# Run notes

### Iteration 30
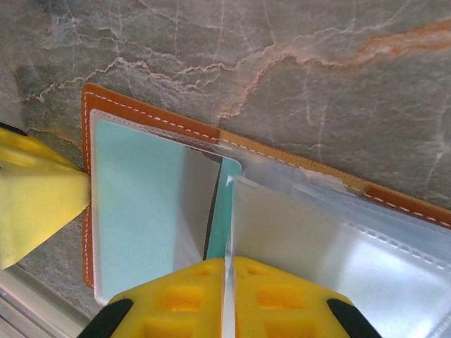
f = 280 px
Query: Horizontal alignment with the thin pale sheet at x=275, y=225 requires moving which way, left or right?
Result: right

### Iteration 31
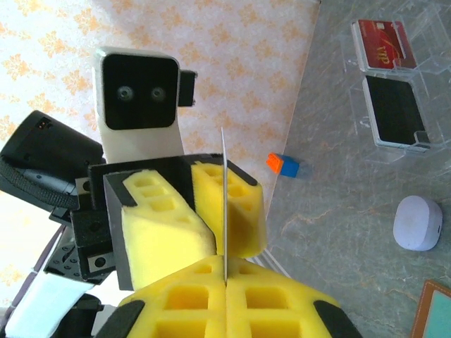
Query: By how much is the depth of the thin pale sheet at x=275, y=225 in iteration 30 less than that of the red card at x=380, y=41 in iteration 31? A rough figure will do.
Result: 247 millimetres
